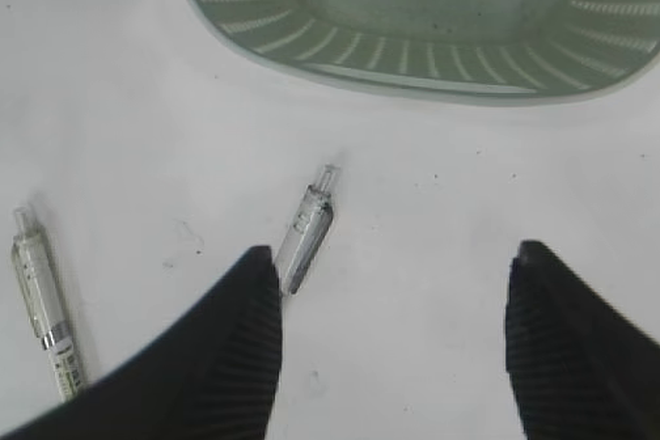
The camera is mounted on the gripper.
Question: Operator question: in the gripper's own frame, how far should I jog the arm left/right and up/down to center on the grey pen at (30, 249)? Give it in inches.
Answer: Move 6.0 inches left and 3.6 inches down.

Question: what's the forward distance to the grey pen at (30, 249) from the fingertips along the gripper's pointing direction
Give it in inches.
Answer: Estimated 5.4 inches.

